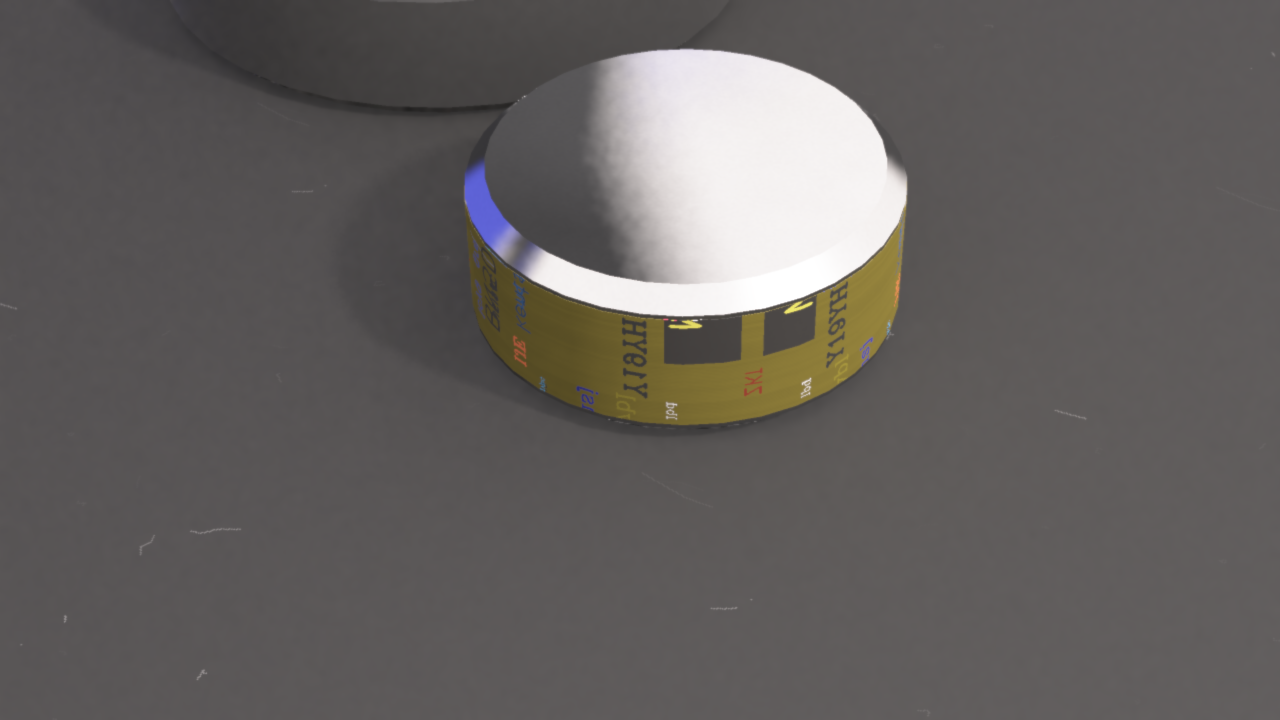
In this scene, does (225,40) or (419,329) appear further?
(225,40)

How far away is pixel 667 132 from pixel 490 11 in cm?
6.8

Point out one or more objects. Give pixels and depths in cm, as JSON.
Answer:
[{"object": "can", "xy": [685, 238], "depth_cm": 40.5}]

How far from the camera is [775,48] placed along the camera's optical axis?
0.517 metres

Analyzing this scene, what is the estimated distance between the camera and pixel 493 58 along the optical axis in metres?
0.486

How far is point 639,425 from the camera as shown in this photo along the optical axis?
0.414 metres

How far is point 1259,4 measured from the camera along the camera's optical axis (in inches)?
20.84

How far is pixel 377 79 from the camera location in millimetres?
490

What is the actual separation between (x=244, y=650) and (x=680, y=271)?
0.101 m

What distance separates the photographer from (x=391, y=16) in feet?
1.570

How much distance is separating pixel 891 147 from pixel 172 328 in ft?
0.481

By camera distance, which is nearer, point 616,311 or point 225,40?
point 616,311

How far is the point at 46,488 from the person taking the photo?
1.336ft

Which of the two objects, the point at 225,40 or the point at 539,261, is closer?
the point at 539,261

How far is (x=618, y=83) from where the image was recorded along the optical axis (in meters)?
0.444

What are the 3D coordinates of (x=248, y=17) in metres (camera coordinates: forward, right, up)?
(0.494, -0.087, 0.076)

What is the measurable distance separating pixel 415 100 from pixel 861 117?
0.363ft

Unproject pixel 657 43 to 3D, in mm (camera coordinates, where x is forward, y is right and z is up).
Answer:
(505, 4, 72)
